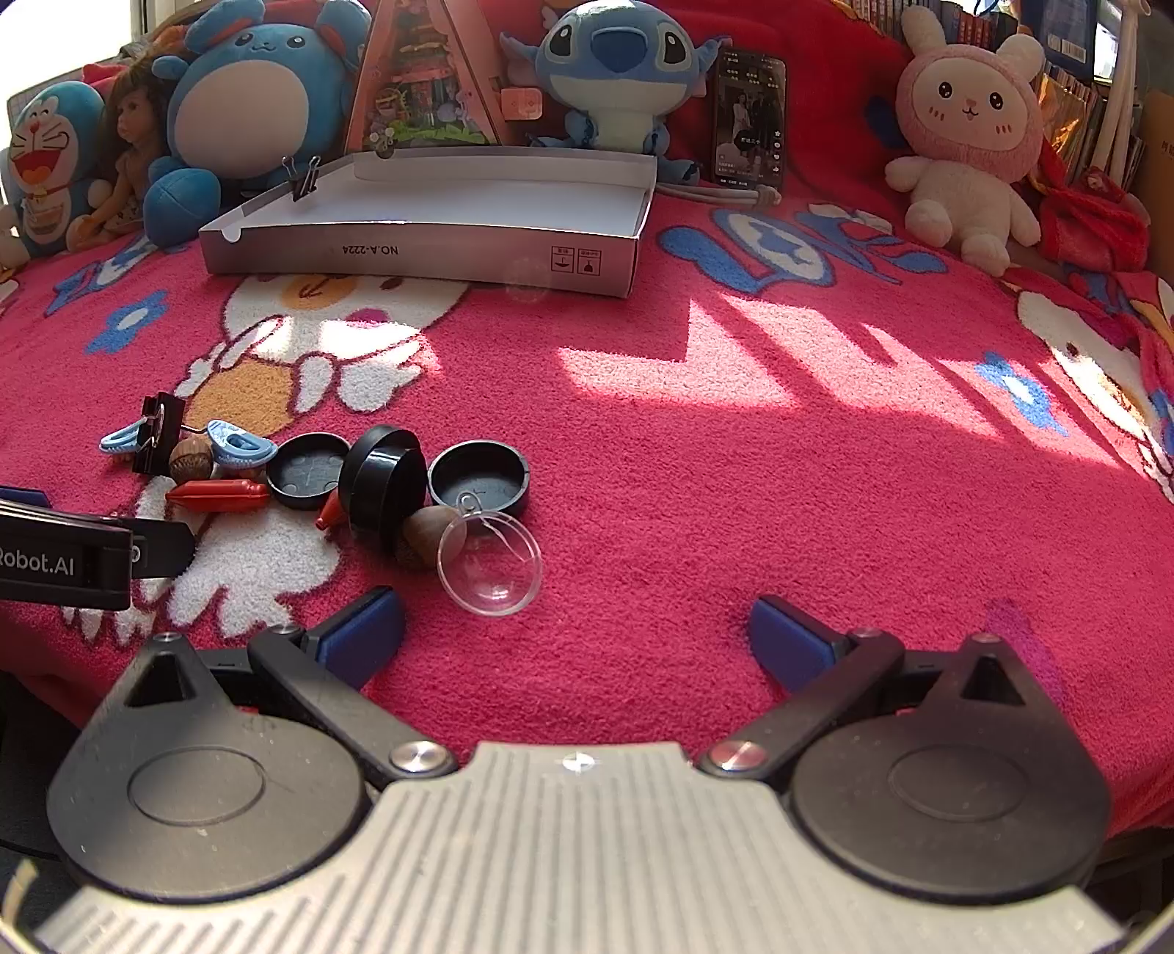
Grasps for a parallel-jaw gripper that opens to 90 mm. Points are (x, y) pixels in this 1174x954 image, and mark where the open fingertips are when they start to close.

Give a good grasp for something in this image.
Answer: [[315, 534], [568, 489]]

